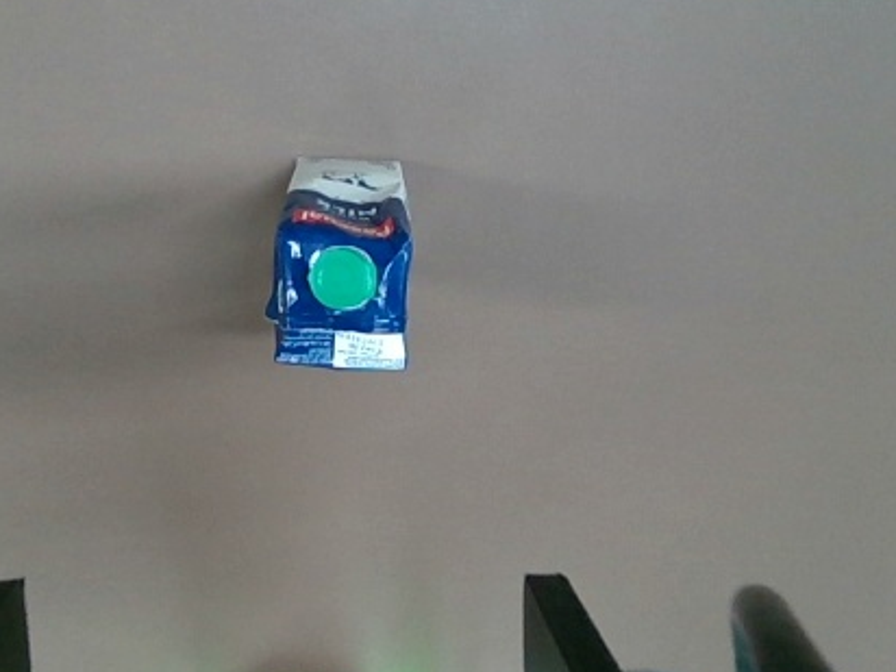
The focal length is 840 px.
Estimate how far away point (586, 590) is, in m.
0.711
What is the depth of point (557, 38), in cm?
58.6
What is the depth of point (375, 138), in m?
0.607
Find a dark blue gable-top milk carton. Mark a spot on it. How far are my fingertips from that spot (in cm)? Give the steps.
Where the fingertips would meet: pixel (275, 590), depth ≈ 16.4 cm
Dark blue gable-top milk carton: pixel (342, 249), depth ≈ 42.9 cm
Ahead = object depth - fingertip depth = 42.9 - 16.4 = 26.5 cm
Right of the fingertips ≈ 1.7 cm
Down from the fingertips ≈ -7.7 cm
Distance = sqrt(ahead^2 + right^2 + down^2) = sqrt(26.5^2 + 1.7^2 + (-7.7)^2) = 27.6 cm
